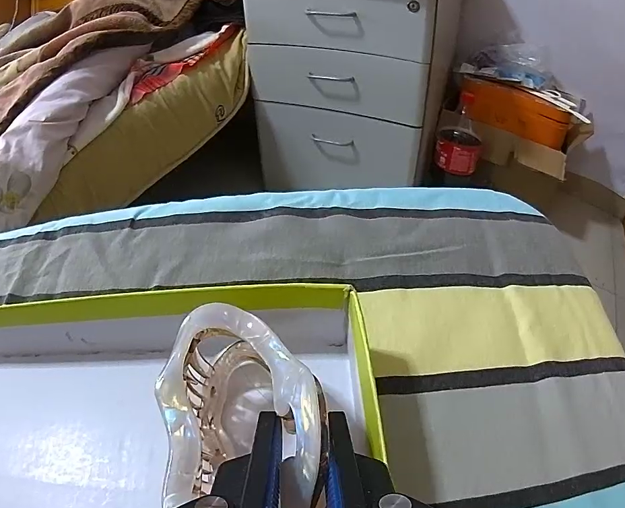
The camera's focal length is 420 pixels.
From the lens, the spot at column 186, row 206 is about 0.231 meters away.
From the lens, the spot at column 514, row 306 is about 0.178 meters away.
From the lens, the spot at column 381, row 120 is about 0.819 meters away.
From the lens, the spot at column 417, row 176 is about 0.901 meters away.
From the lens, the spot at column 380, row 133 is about 0.839 meters away.
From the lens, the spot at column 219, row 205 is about 0.231 meters away.
